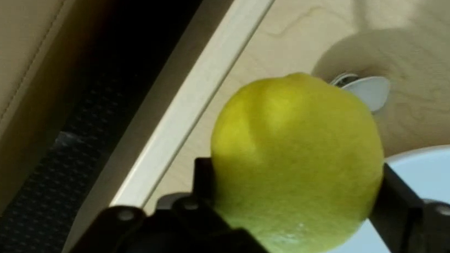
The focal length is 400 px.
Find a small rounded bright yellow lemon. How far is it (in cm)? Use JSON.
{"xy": [298, 155], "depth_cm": 14.0}
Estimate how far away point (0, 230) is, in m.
1.039
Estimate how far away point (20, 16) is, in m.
0.235
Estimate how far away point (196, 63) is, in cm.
22.6
